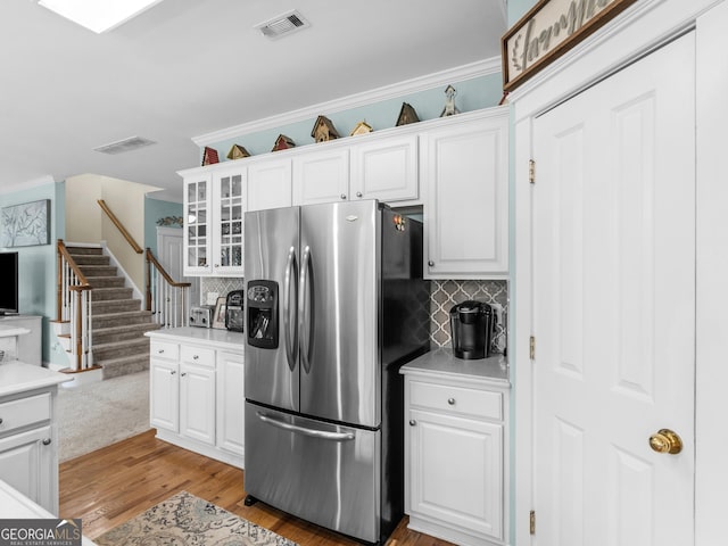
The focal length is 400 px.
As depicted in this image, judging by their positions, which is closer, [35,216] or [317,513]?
[317,513]

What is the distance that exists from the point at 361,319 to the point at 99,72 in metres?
2.34

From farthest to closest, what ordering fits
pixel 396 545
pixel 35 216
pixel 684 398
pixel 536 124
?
pixel 35 216, pixel 396 545, pixel 536 124, pixel 684 398

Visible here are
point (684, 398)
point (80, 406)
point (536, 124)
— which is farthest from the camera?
point (80, 406)

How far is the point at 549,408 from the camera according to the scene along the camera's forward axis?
1.57 metres

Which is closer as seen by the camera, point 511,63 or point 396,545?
point 511,63

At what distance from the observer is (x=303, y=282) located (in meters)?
2.14

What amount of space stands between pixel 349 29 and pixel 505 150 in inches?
41.9

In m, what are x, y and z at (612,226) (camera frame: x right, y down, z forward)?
(0.82, -0.15, 1.31)

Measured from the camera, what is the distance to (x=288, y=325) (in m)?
2.19

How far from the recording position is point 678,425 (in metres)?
1.08

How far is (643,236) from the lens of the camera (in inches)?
47.6

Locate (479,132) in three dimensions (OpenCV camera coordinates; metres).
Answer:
(0.66, -0.80, 2.26)

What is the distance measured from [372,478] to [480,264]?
1.28m

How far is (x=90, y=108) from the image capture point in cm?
314

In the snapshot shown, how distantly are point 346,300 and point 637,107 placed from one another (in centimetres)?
141

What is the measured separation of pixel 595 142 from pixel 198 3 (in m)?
1.88

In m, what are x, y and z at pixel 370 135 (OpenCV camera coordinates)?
(0.04, -0.89, 2.60)

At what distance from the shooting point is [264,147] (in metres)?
3.50

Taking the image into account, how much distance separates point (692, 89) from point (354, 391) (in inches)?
68.1

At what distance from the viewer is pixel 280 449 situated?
2264mm

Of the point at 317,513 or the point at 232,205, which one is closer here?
the point at 317,513

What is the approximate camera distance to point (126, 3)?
1.85 m
